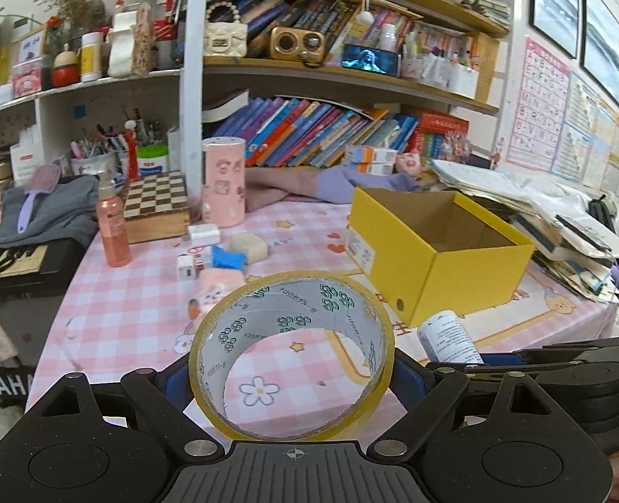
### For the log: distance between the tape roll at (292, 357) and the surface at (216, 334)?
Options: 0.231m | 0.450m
0.231m

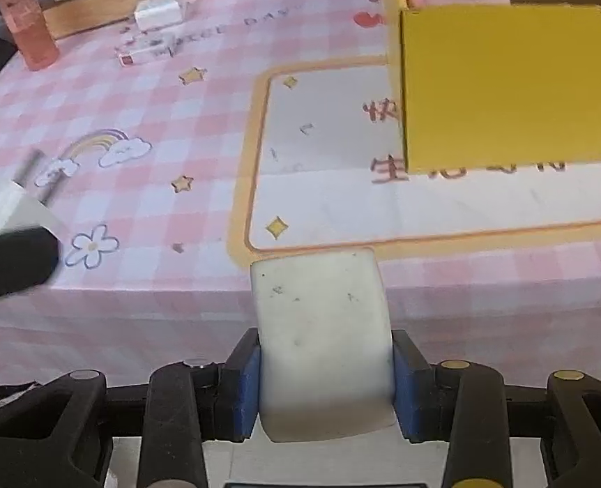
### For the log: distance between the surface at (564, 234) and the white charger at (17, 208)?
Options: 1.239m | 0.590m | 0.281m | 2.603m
0.281m

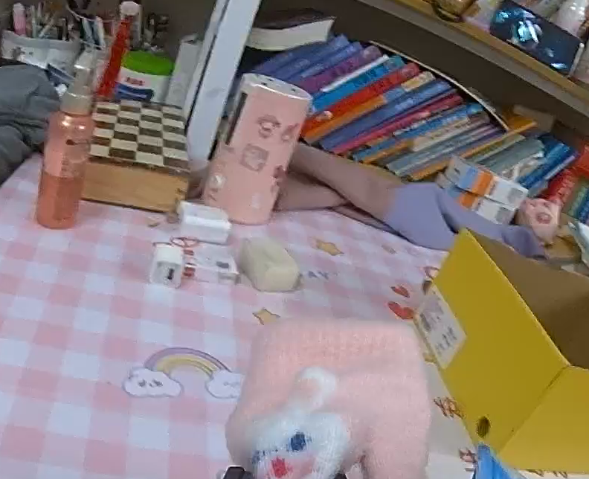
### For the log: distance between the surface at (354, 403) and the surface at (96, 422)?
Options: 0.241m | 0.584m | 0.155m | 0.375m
0.241m

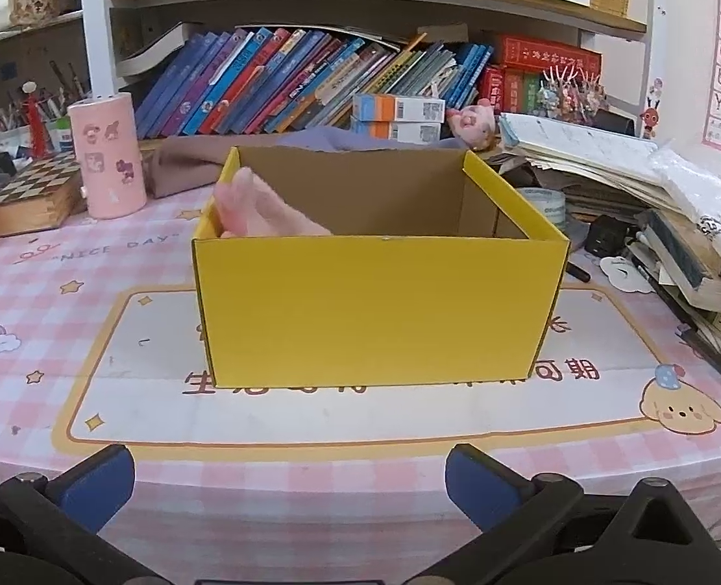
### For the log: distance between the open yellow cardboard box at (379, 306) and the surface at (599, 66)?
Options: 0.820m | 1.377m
0.820m

